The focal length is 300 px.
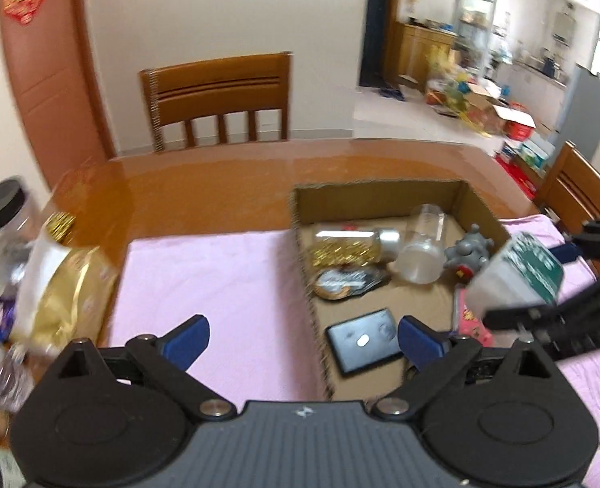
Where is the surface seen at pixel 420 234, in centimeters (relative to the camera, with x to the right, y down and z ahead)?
(13.0, -1.0, 30.7)

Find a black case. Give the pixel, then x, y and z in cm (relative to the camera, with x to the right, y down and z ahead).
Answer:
[364,345], at (5.9, 9.3, 26.0)

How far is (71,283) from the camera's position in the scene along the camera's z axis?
248 mm

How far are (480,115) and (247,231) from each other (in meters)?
3.116

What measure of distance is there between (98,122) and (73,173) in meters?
1.610

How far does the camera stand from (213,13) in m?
1.369

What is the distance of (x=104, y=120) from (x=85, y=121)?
0.615 feet

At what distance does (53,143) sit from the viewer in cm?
114.7

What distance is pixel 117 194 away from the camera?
1.444ft

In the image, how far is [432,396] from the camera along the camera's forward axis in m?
0.061

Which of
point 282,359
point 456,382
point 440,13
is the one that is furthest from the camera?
point 440,13

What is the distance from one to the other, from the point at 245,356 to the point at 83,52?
6.899ft

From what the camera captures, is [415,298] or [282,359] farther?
[415,298]

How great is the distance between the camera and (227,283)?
12.98 inches

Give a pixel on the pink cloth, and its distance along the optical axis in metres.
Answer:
(210, 274), 0.337 metres

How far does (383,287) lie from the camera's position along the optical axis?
31.7 cm

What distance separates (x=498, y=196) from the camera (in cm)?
47.9

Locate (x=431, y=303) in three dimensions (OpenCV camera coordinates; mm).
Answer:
(144, 65, 303)

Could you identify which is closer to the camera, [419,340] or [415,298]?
[419,340]
